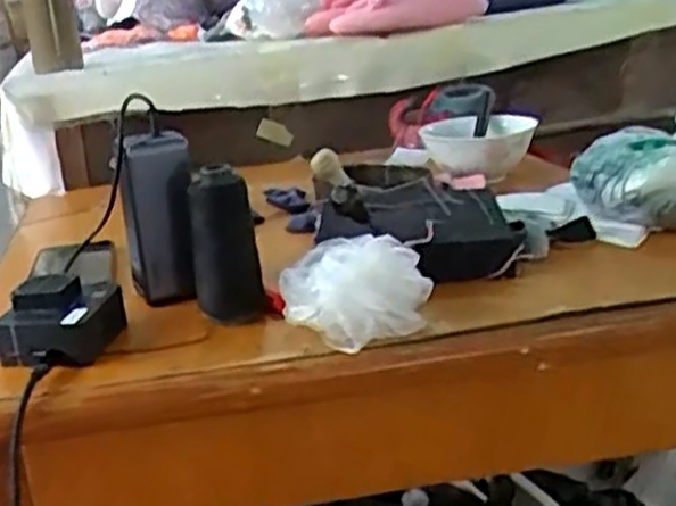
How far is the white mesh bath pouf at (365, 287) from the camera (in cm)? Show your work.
Edge pixels: (278, 285), (434, 285)
Real size: about 10.5 cm
Size in pixels = 434 - 278 = 156 px
Focal length: about 860 px
Distance from the camera = focal length * real size / size in pixels = 860 * 10.5 / 156 = 57.9 cm
